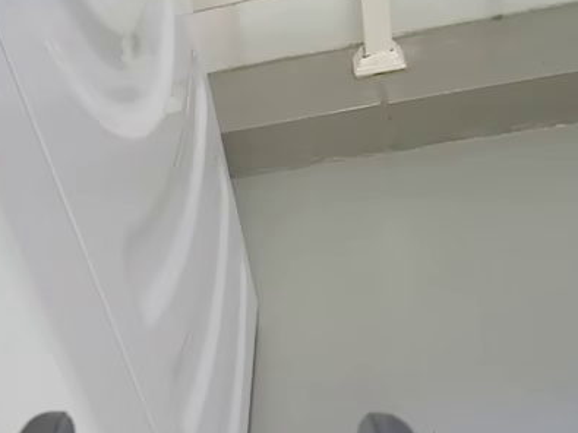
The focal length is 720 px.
Operator: please estimate depth for the surface at (378, 158)
Measure in mm. Answer in JSON.
Robot: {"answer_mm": 1155}
Operator: Which one is closer up, the surface at (504, 75) or the surface at (94, 151)? Answer in JSON.
Robot: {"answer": "surface at (94, 151)"}
Operator: What's the camera's distance to the surface at (9, 351)? Measure in mm. Answer in JSON.
Robot: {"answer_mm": 283}
